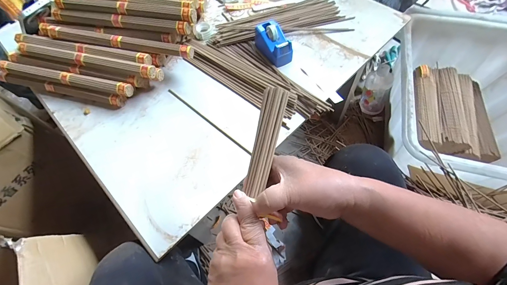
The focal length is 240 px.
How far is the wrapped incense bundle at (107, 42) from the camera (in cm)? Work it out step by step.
Edges: (40, 30), (194, 54)
Real size ≈ 34.0 cm
Size in pixels = √((194 - 40)² + (54 - 30)²) = 156 px
Distance = focal length · real size / size in pixels = 240 · 34.0 / 156 = 52.3 cm
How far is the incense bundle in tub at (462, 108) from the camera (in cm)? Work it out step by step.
Edges: (454, 67), (454, 156)
Real size ≈ 29.9 cm
Size in pixels = 156 - 67 = 89 px
Distance = focal length · real size / size in pixels = 240 · 29.9 / 89 = 80.6 cm
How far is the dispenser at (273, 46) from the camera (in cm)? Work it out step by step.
Edges: (259, 24), (287, 64)
Real size ≈ 11.1 cm
Size in pixels = √((287 - 259)² + (64 - 24)²) = 49 px
Distance = focal length · real size / size in pixels = 240 · 11.1 / 49 = 54.4 cm
